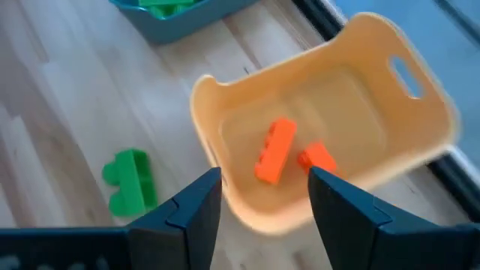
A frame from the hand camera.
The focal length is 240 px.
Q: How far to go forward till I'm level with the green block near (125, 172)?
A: Approx. 11 cm.
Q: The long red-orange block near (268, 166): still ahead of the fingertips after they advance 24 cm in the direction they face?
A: No.
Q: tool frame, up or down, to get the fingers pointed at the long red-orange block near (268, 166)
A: Down.
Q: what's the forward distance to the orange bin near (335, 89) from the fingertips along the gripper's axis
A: Approx. 20 cm.
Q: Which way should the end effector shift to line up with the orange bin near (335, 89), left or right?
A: Right.
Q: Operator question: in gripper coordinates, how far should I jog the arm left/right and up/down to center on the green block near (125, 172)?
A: 13 cm left, 6 cm down.
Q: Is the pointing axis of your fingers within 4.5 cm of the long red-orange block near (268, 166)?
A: No.
